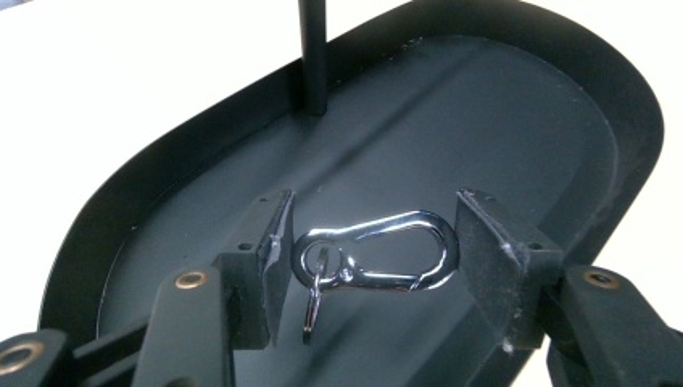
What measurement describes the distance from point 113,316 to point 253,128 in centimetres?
10.5

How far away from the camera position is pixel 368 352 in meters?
0.133

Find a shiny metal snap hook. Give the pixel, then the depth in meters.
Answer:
(379,258), 0.153 meters

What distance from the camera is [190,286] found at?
6.4 cm

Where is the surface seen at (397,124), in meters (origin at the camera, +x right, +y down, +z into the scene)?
(0.031, -0.038, 0.195)

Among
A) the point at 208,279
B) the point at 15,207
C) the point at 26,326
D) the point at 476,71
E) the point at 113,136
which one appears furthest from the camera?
the point at 476,71

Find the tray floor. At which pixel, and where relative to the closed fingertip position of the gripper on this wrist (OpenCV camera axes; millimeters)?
[498,128], offset (79, -45, 84)

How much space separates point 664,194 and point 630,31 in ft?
0.498

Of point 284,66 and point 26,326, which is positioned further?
point 284,66

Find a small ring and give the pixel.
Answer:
(316, 294)

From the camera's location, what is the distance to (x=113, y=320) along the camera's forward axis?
13.4 centimetres

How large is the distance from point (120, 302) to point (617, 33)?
14.04 inches

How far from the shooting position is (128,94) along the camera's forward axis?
0.650 ft

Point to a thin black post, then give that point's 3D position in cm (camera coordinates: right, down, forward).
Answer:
(313,55), at (-1.4, -6.7, 16.8)

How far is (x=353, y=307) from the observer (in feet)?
0.466

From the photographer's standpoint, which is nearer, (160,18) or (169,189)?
(169,189)

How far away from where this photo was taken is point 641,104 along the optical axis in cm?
18.5

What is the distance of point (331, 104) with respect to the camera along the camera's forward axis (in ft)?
0.657

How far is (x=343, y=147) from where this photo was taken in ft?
0.604

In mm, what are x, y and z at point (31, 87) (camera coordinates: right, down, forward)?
(-176, -60, 197)

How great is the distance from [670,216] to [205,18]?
0.298 metres
